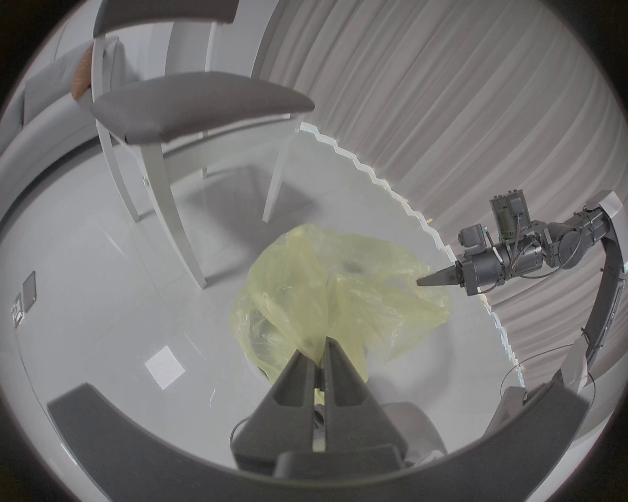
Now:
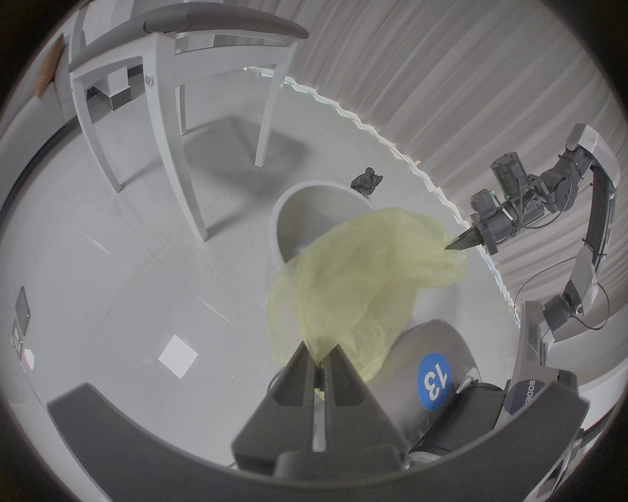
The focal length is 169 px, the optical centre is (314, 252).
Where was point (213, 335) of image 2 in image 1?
[195, 373]
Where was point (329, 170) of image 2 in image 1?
[334, 229]
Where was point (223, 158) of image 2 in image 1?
[234, 209]
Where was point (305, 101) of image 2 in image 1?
[325, 153]
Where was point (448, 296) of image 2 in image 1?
[442, 364]
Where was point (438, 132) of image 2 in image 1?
[450, 191]
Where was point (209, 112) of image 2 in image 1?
[231, 157]
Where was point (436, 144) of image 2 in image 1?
[448, 202]
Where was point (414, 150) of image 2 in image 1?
[426, 207]
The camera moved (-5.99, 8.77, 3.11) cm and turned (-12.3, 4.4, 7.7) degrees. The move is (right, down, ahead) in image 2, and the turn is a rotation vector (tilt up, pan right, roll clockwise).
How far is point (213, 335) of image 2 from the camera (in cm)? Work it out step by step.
Same point in image 1: (195, 373)
Lens distortion: too large to triangulate
Depth ≈ 32.1 cm
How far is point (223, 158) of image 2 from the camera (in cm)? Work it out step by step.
Same point in image 1: (234, 209)
Lens distortion: too large to triangulate
Depth ≈ 50.6 cm
